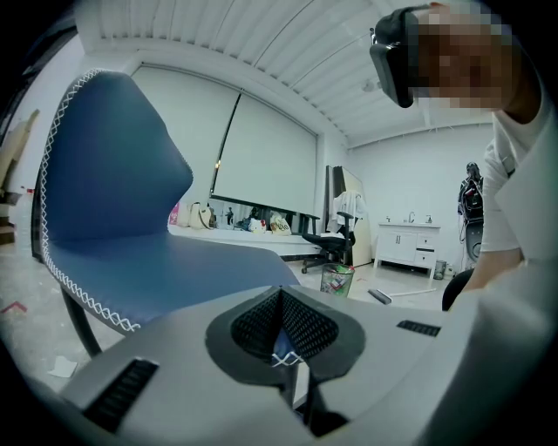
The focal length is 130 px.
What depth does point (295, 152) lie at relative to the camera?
2.22 meters

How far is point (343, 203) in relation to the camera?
6.020 ft

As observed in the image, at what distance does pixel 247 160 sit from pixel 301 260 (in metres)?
1.74

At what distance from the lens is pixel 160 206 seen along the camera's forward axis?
0.32 meters

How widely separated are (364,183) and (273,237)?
253.4 cm

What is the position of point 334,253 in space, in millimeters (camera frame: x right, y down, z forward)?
(724, 402, 1672)

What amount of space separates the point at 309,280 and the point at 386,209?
2357 millimetres

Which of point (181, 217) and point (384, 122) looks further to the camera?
point (384, 122)

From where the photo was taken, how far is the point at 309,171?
2434 millimetres

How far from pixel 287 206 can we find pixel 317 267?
106.1 centimetres

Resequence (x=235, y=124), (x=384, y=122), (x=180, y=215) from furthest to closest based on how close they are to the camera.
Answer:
1. (x=384, y=122)
2. (x=235, y=124)
3. (x=180, y=215)

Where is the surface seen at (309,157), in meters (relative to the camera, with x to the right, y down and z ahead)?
(0.570, -1.313, 2.427)

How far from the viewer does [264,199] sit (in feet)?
6.26

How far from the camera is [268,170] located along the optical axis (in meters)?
1.92

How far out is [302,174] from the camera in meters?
2.33

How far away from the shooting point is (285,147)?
6.884ft

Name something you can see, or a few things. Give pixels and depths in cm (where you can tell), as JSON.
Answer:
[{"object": "seat", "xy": [166, 270]}, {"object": "mesh waste bin", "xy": [336, 279]}, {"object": "black office chair", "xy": [336, 240], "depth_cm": 142.1}]

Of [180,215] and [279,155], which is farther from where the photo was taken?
[279,155]
